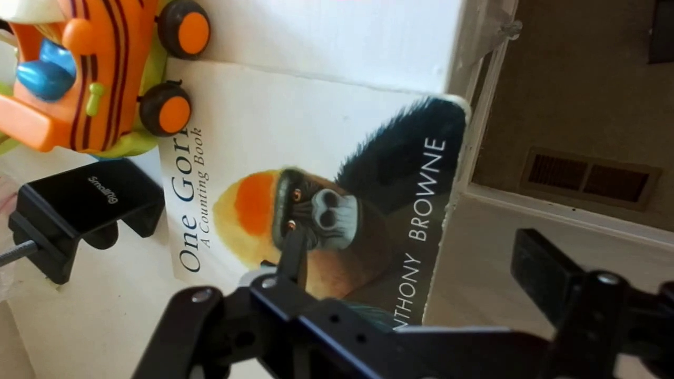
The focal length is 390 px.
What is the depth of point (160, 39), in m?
0.195
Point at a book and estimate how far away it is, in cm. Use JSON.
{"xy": [326, 211], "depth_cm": 21.7}
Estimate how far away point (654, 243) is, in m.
1.122
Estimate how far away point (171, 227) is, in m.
0.278
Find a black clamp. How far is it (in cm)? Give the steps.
Pixel: (89, 200)
Edges: (63, 172), (106, 248)
Apparent size = sqrt((106 - 63)^2 + (248 - 172)^2) = 87 px
Real size ≈ 5.9 cm
Depth = focal length * real size / apparent size = 390 * 5.9 / 87 = 26.4 cm
